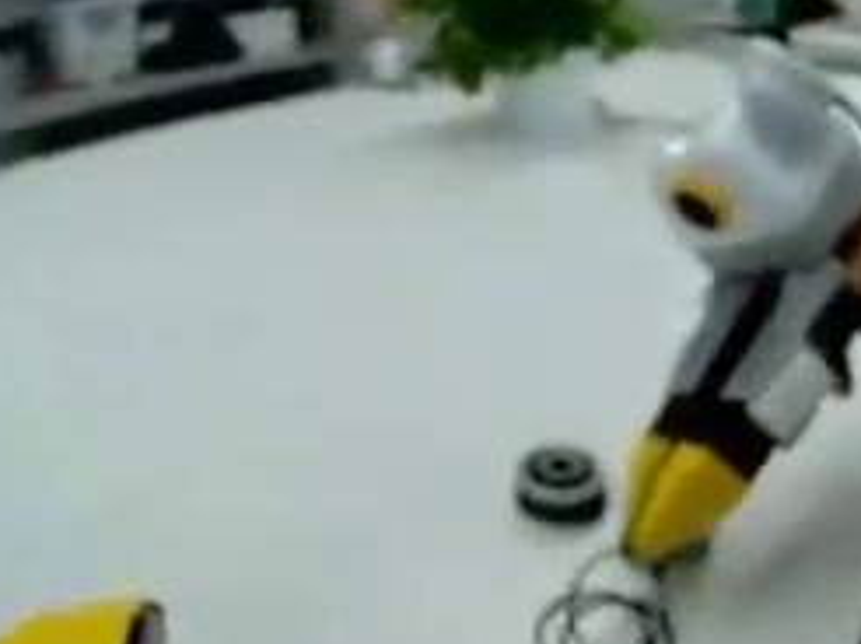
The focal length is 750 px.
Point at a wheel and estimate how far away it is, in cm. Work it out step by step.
Location: (565, 484)
Opposite edges: (516, 484), (603, 484)
Size in the image = 603 − 516 = 87 px
Real size ≈ 4.0 cm
Distance from the camera = focal length × real size / size in the image = 750 × 4.0 / 87 = 34.5 cm
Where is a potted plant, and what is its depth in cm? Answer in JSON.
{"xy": [526, 5], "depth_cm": 91.3}
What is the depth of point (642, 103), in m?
1.294
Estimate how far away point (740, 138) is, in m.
0.267
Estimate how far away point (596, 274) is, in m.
0.593
